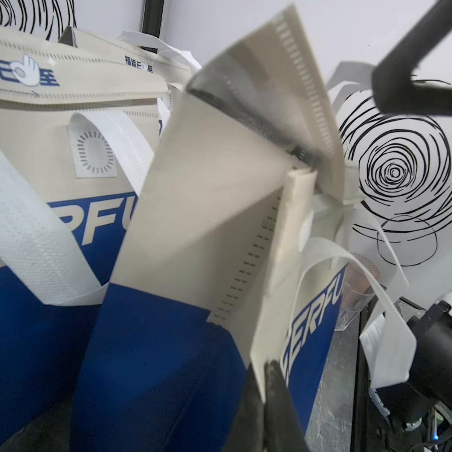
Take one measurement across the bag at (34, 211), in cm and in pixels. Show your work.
Real size: about 25.0 cm
Edges: (34, 37), (34, 416)
Apparent size = 416 - 37 = 379 px
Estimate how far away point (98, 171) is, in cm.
18.0
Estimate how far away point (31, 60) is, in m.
0.146
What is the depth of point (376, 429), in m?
0.305
